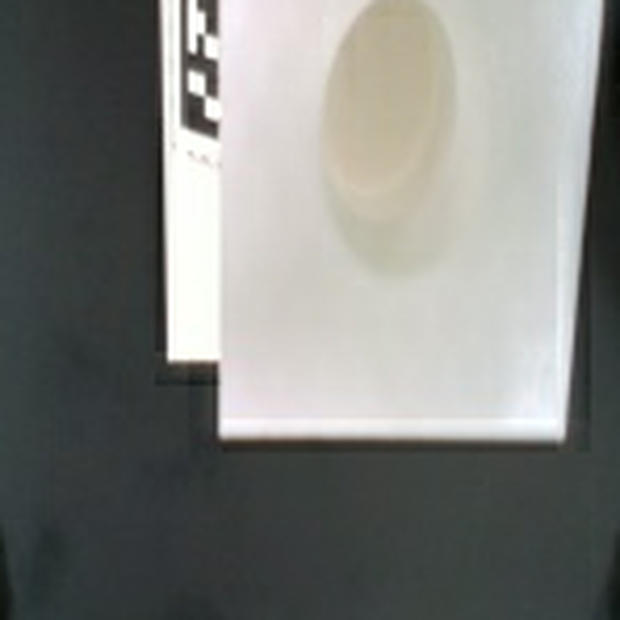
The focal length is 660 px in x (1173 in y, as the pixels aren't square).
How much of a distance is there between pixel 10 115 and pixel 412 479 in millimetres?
117

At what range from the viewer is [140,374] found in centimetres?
17.1

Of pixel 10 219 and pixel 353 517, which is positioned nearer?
pixel 10 219

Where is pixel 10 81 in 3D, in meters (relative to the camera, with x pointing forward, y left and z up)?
(0.153, 0.072, 0.031)

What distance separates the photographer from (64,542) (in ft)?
0.583

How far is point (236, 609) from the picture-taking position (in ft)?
0.611

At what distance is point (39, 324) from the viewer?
165 millimetres

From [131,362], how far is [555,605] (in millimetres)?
124

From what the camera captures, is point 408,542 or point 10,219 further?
point 408,542

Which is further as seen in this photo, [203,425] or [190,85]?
[203,425]

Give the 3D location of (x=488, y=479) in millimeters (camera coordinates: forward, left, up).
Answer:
(186, -48, -26)

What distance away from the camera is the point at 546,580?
0.193 metres

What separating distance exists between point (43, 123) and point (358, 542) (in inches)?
4.07

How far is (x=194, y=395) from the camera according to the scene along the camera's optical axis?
0.568 feet

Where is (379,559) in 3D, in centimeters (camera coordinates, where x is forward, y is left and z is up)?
(18.7, -1.9, -3.9)

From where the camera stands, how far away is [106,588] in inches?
7.14

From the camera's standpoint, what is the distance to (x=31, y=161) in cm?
15.7

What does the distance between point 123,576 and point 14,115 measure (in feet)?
0.247

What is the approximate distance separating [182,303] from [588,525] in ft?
0.383

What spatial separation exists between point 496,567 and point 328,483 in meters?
0.049

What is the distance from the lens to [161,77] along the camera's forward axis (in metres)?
0.156
